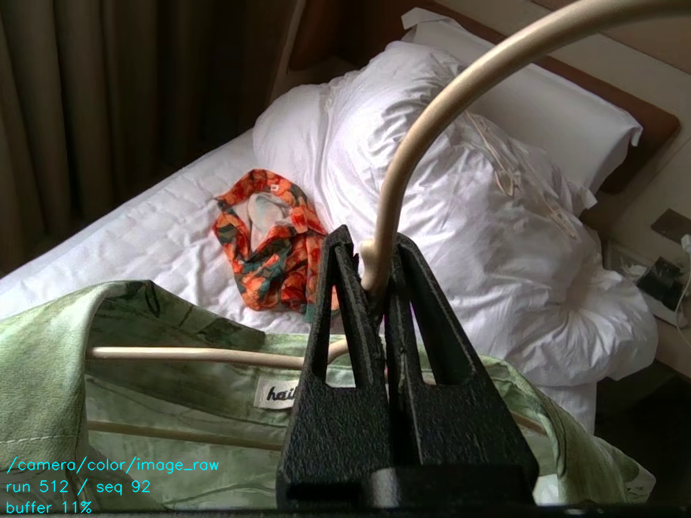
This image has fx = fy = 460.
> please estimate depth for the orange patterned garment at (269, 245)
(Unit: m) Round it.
About 1.0 meters.
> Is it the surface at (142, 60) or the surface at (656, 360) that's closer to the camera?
The surface at (656, 360).
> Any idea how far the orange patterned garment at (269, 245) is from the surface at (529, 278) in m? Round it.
About 0.5 meters.
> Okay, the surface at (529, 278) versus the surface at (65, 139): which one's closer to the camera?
The surface at (529, 278).
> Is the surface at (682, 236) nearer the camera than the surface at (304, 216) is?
No.
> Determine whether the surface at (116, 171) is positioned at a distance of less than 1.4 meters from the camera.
No.
